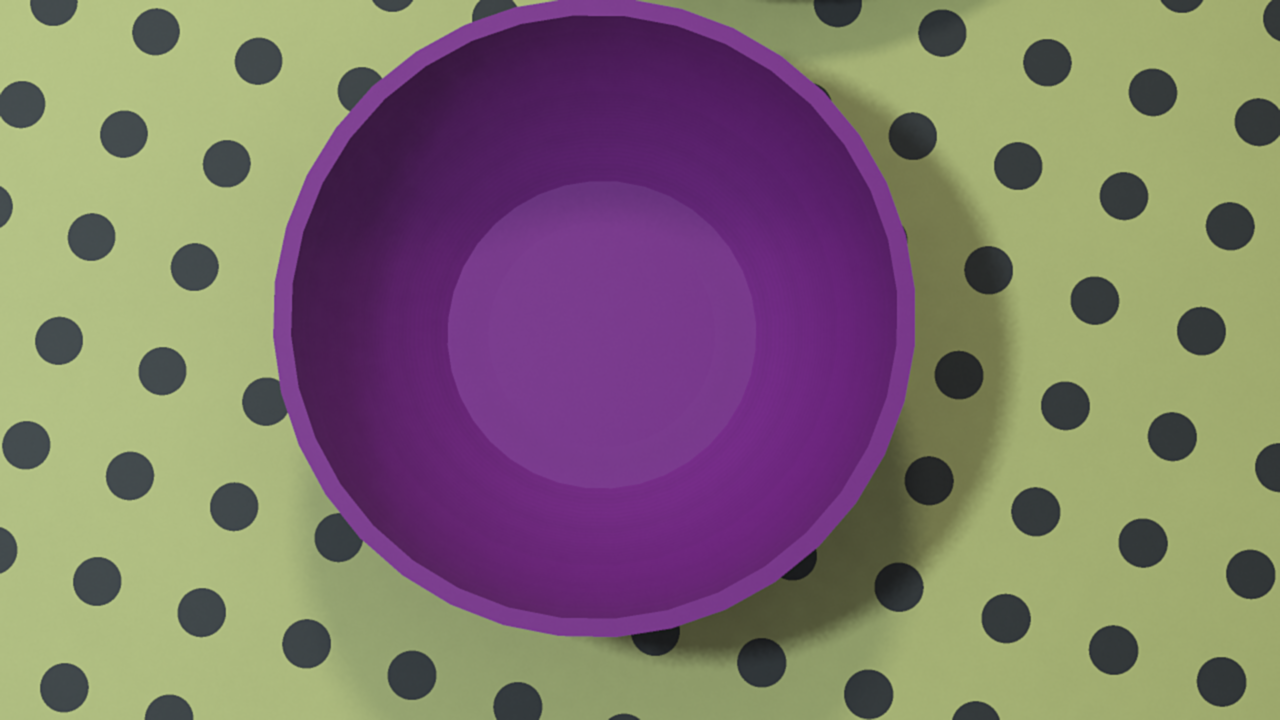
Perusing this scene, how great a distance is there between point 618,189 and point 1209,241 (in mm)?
108

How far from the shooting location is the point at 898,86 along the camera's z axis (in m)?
0.424

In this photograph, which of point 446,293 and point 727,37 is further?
point 446,293

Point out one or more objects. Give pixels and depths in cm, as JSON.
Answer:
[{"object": "bowl", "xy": [594, 317], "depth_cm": 41.7}]

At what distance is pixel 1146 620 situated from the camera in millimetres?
414

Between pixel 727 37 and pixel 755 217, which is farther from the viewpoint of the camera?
pixel 755 217

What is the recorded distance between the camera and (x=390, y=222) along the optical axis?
1.332ft

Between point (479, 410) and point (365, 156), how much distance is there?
5.2cm

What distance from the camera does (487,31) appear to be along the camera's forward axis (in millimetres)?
386

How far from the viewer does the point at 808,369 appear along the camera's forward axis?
0.406 metres

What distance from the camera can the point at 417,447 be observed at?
1.332ft

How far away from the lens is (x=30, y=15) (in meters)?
0.428

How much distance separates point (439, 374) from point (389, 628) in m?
0.047

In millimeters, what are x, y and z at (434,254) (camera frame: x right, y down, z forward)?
(-37, -19, 414)

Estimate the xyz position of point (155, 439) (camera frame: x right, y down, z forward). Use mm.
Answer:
(-88, 14, 421)

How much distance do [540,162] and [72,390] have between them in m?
0.095

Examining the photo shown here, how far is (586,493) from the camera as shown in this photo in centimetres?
41.3
